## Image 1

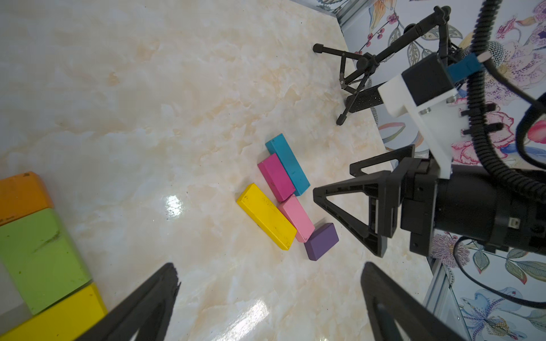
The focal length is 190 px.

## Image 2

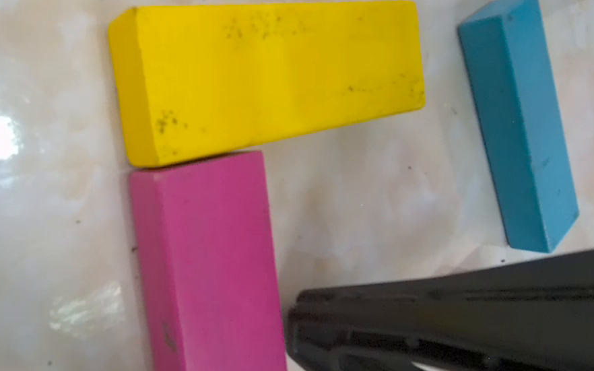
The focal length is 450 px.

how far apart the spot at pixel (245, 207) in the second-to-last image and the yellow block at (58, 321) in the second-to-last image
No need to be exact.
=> 16 centimetres
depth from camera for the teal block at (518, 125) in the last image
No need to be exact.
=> 19 centimetres
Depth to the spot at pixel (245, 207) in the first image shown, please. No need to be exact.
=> 23 centimetres
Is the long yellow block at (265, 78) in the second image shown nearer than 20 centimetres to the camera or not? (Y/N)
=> Y
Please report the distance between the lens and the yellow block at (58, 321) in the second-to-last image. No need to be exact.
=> 14 centimetres
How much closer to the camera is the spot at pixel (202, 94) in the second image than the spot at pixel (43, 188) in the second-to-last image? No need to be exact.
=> 6 centimetres
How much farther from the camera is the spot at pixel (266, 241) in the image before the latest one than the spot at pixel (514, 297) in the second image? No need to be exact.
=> 14 centimetres
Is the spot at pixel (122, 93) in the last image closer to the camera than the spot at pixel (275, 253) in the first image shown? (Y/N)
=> Y
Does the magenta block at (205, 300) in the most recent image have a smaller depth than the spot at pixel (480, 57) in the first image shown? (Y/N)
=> Y
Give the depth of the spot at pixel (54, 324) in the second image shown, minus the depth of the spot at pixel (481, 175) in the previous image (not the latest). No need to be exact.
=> -6 centimetres
